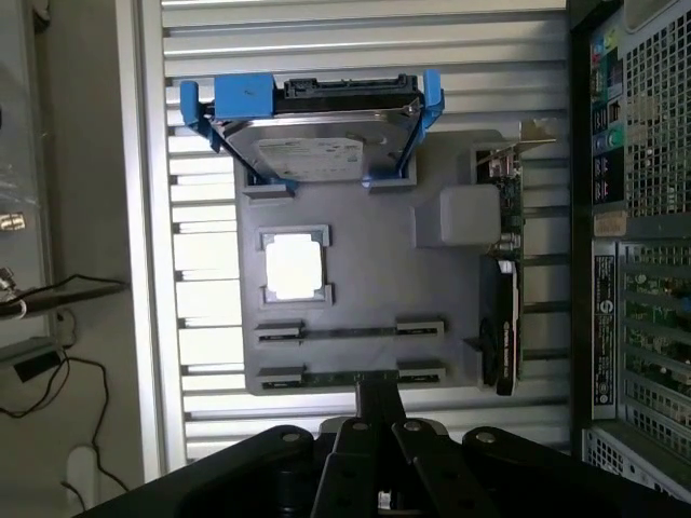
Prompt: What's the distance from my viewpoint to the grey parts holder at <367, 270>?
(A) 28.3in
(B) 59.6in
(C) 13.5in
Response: (C)

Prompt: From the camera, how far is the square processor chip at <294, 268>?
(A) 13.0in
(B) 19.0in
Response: (A)

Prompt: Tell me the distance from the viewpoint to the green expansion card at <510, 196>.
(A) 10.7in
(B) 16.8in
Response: (A)

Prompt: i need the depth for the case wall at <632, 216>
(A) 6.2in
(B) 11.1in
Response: (B)

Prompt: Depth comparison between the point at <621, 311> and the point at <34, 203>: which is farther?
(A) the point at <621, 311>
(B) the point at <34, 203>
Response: (B)

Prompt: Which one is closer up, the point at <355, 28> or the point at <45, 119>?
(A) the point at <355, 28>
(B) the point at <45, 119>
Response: (A)

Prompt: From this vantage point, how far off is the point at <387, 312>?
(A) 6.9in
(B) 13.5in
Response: (B)

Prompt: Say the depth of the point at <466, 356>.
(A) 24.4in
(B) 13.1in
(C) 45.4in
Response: (B)

